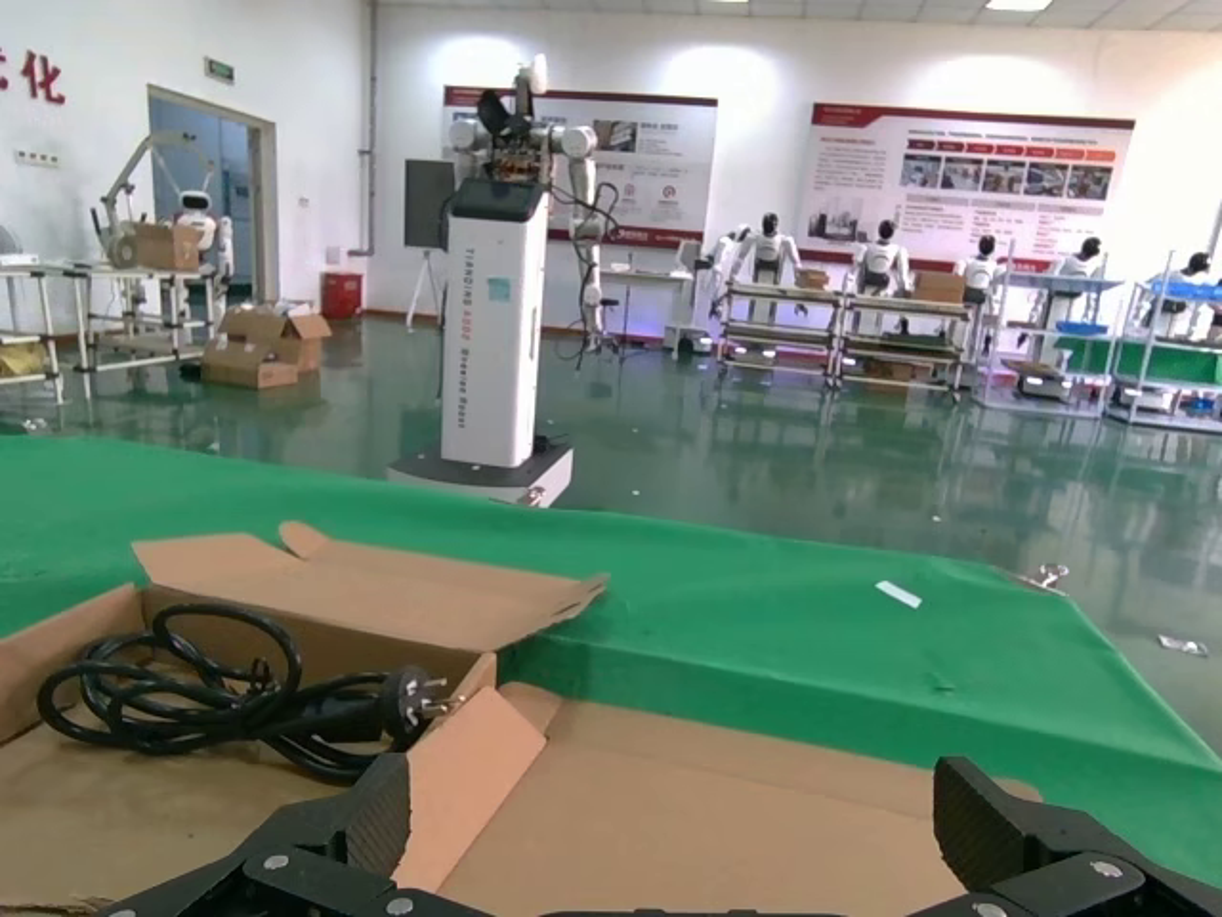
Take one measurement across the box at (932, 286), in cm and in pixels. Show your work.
Actual size ≈ 36.7 cm
Opposite edges: (914, 284), (964, 290)
Size in pixels = √((964 − 914)² + (290 − 284)²) = 50 px
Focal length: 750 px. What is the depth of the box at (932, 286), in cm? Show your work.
Distance = focal length × actual size ÷ size in pixels = 750 × 36.7 ÷ 50 = 550.5 cm
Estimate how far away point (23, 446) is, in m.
0.888
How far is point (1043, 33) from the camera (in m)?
5.678
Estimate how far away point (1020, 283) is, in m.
5.817
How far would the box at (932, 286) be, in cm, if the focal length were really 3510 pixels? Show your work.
Distance = focal length × actual size ÷ size in pixels = 3510 × 36.7 ÷ 50 = 2576.3 cm
